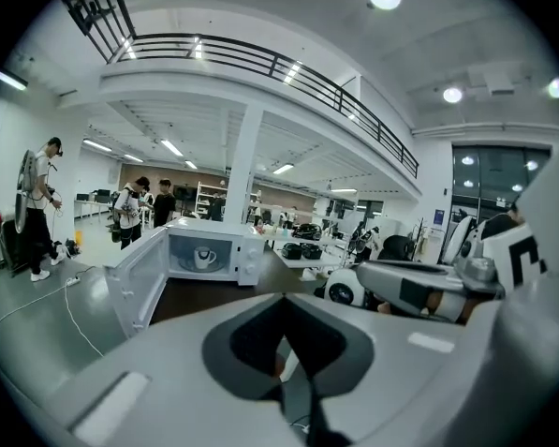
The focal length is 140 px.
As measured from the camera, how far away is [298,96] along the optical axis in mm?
1472

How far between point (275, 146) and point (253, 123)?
5.803ft

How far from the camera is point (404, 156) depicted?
3.05 metres

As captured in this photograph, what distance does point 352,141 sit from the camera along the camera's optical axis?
79.03 inches

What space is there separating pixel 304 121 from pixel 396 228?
14.449ft

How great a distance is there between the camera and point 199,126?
245.5cm

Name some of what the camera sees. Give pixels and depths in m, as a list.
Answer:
- cup [204,259]: 0.594 m

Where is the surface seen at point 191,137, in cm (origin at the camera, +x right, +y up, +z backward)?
(-223.3, 219.2, -297.2)

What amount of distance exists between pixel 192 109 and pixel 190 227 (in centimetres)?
256.8

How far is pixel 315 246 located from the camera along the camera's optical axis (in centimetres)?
247.9

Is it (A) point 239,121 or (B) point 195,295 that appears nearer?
(B) point 195,295

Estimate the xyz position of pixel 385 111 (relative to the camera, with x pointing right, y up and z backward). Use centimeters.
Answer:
(276.8, 298.9, -264.9)

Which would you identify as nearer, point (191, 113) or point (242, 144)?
point (242, 144)

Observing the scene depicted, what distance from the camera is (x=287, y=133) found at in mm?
2407

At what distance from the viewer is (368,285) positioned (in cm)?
12.1

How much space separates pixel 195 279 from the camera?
573 millimetres

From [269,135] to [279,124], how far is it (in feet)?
3.08

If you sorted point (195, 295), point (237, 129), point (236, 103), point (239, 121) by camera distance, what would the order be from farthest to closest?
1. point (237, 129)
2. point (239, 121)
3. point (236, 103)
4. point (195, 295)
